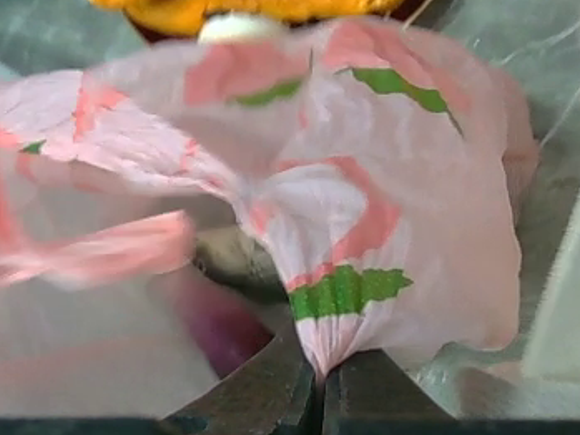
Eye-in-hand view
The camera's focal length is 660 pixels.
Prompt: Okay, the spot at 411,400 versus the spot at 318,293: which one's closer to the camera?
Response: The spot at 411,400.

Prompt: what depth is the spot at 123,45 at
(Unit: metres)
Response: 0.530 m.

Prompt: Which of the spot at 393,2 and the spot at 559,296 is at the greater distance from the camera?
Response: The spot at 393,2.

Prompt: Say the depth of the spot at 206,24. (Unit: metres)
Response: 0.421 m.

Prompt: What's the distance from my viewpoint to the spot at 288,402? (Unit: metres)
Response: 0.084 m.

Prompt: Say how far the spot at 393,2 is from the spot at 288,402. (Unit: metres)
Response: 0.341 m.

